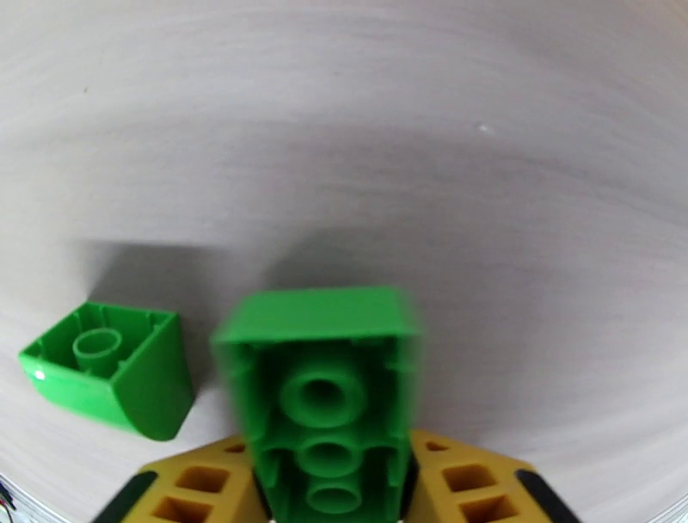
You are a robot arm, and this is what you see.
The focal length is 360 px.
the depth at the point at column 228, row 173? A rough figure will do. Reply in plain English. The camera sees the point at column 228, row 173 at a depth of 3 inches.
what is distance between the point at column 228, row 173 and the point at column 613, row 238
A rough figure will do. Reply in plain English. The point at column 613, row 238 lies at a distance from the point at column 228, row 173 of about 4 inches.
Check whether the distance from the camera to the point at column 532, row 196 exceeds 6 inches. Return a boolean. False
Would you say the point at column 194, row 31 sits under 4 inches away from the camera? Return a boolean. True
Next, the distance between the point at column 167, row 264 and the point at column 532, row 196. A rough figure will do. Reply in plain English. The point at column 167, row 264 and the point at column 532, row 196 are 3 inches apart.
Between the point at column 170, row 396 and the point at column 291, row 174, how far is it? A rough figure will do. Reply in plain English. The real-world distance between the point at column 291, row 174 and the point at column 170, row 396 is approximately 2 inches.
Estimate depth: the point at column 167, row 264. A rough figure will do. Reply in plain English. As far as I can tell, the point at column 167, row 264 is 3 inches from the camera.
